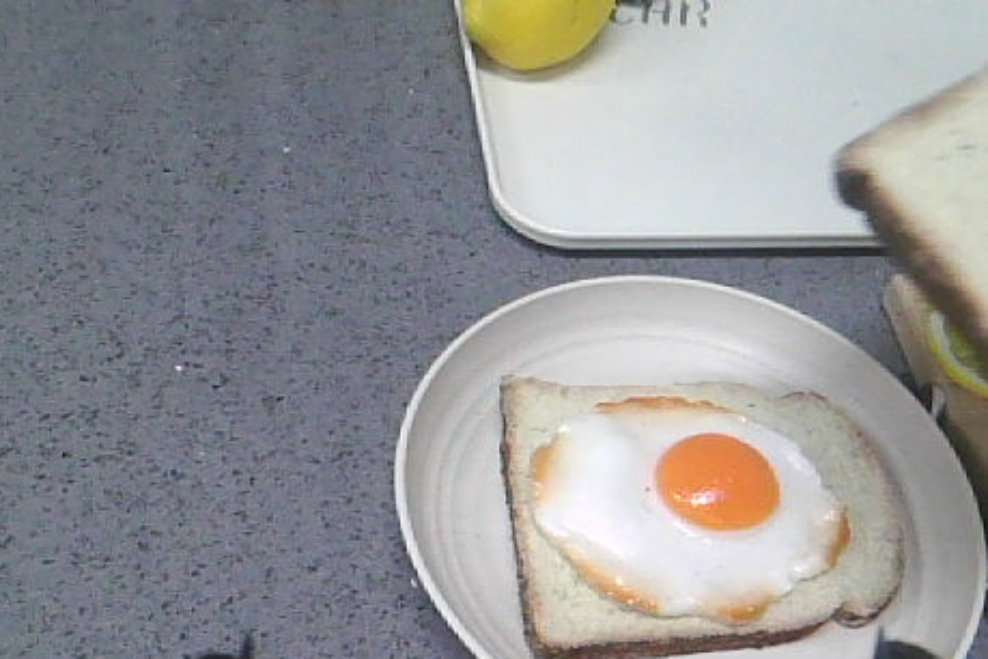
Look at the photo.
Does the bread seen at x=575, y=623 stretch wider than 10 cm?
(1) Yes (2) No

(1)

Can you estimate how far the bread seen at x=575, y=623 is from the white tray seen at x=694, y=130?
(1) 15.1 cm (2) 7.8 cm (3) 4.0 cm (4) 29.2 cm

(4)

